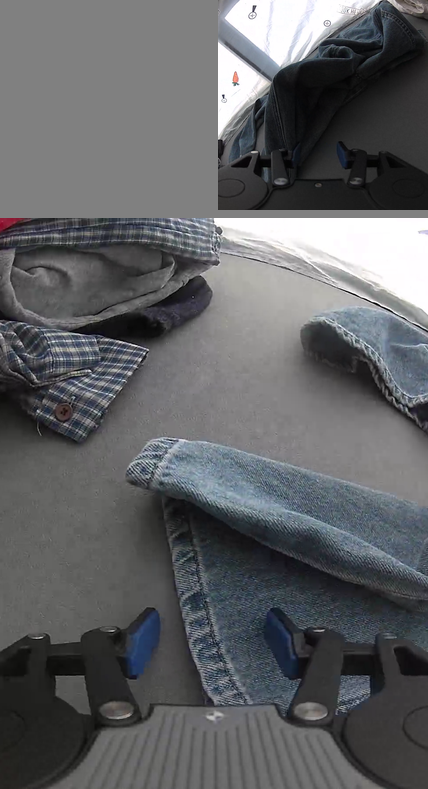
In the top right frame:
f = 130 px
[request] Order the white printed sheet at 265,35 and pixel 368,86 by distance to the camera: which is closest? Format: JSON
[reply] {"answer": "pixel 368,86"}
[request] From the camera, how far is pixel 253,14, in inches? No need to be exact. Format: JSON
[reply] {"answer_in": 12}
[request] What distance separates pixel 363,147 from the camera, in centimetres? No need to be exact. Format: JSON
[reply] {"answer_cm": 19}
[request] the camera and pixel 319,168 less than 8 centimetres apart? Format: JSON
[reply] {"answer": false}
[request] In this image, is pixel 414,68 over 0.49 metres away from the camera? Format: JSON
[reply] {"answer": false}
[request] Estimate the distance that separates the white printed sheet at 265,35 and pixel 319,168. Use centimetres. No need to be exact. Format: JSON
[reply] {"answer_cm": 45}
